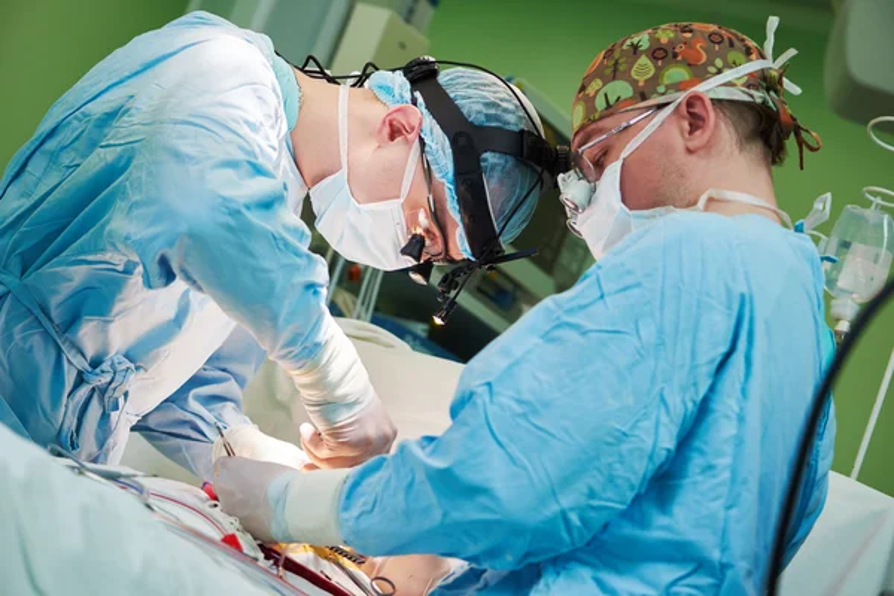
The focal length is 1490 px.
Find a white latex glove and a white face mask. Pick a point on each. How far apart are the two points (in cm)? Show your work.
White latex glove: pixel (341, 406), depth ≈ 149.1 cm
White face mask: pixel (607, 194), depth ≈ 143.8 cm
Gap across the image ≈ 33.3 cm
Depth gap = 149.1 - 143.8 = 5.3 cm
Distance = sqrt(gap across the image^2 + depth gap^2) = sqrt(33.3^2 + 5.3^2) = 33.7 cm
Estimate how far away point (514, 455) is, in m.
1.160
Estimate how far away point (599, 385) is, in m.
1.164
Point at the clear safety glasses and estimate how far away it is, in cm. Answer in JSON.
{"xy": [581, 152], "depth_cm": 147.8}
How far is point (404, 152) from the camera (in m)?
1.532
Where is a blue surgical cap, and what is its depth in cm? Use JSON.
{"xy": [480, 113], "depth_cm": 153.1}
